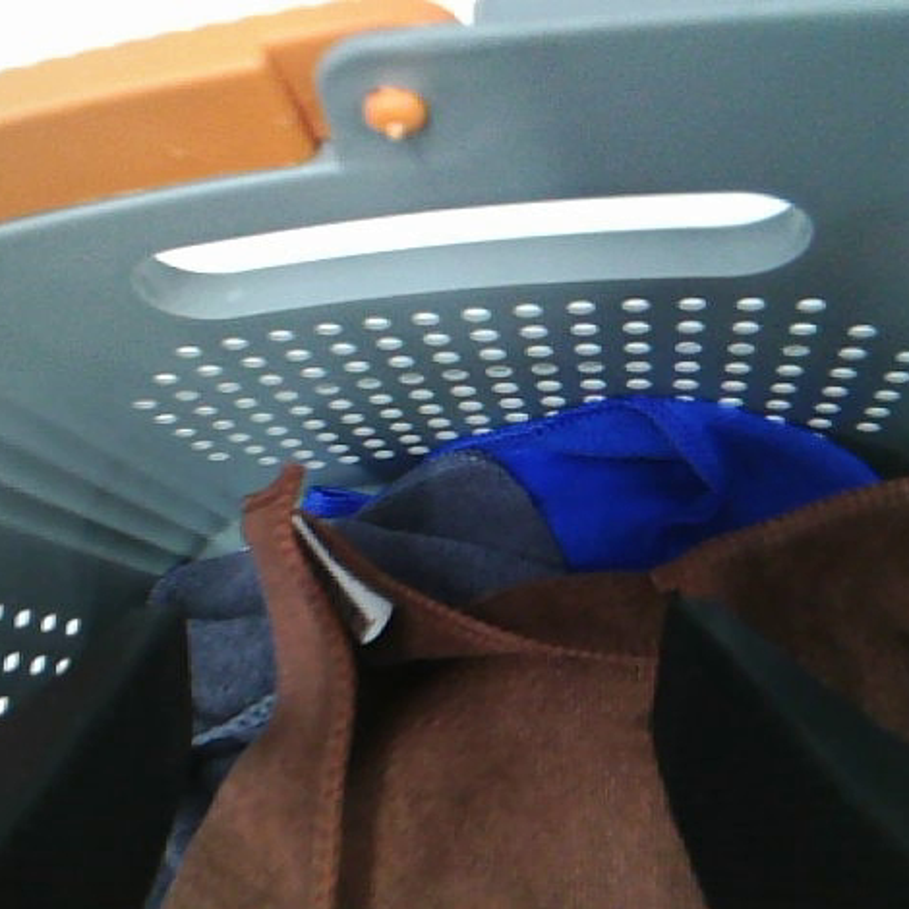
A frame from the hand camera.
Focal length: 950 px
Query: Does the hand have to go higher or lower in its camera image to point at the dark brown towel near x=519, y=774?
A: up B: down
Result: B
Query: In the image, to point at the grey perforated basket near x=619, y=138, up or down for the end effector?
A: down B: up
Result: B
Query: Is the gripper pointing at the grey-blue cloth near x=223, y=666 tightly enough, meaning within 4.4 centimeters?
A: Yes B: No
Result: B
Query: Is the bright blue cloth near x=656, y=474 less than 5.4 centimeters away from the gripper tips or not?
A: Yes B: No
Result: B
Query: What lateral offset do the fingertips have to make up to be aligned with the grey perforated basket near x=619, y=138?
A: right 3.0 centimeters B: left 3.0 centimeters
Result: A
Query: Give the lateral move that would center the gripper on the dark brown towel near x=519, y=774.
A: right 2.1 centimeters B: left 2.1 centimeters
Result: A
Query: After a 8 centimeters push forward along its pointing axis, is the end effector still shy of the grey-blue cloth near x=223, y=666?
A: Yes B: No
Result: A
